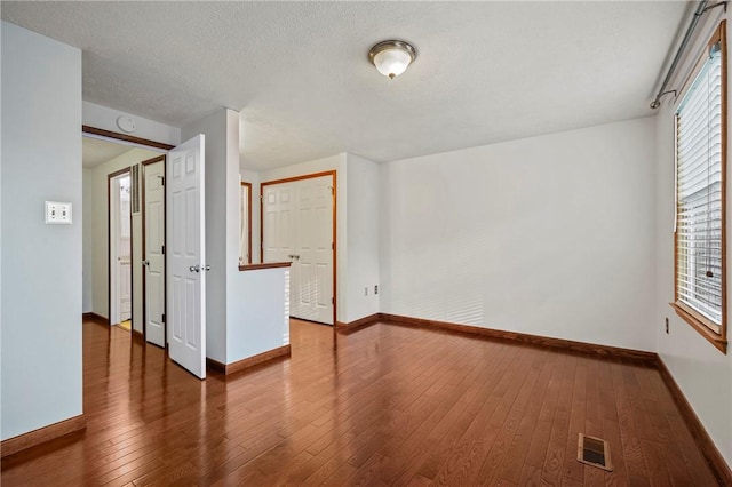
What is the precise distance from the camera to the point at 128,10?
1.68 metres

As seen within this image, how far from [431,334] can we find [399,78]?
293 centimetres

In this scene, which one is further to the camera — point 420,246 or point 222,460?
point 420,246

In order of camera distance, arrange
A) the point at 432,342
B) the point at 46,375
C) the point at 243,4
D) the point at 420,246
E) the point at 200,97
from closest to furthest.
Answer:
the point at 243,4
the point at 46,375
the point at 200,97
the point at 432,342
the point at 420,246

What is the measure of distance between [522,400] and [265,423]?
1780mm

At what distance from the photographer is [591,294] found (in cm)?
342

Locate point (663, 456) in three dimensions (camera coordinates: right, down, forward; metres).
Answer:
(1.60, 1.14, 1.80)

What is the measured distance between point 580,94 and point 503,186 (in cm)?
136

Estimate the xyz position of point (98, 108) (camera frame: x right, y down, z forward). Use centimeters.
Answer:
(-221, -112, 278)

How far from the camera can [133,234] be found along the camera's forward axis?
13.3ft

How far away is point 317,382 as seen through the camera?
2729 millimetres

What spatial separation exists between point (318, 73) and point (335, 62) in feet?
0.66

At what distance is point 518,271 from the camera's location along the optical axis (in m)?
3.83

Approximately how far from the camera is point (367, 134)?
3.65 meters

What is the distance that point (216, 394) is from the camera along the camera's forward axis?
8.21 feet

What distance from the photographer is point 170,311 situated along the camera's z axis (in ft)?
10.6

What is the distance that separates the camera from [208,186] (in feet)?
10.1

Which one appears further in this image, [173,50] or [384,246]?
[384,246]

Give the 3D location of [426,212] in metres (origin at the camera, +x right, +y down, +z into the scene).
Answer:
(0.81, -0.42, 4.53)

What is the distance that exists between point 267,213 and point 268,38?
3684 millimetres

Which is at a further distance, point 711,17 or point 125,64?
point 125,64

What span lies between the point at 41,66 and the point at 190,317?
6.32 feet

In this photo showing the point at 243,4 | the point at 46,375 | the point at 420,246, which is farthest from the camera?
the point at 420,246
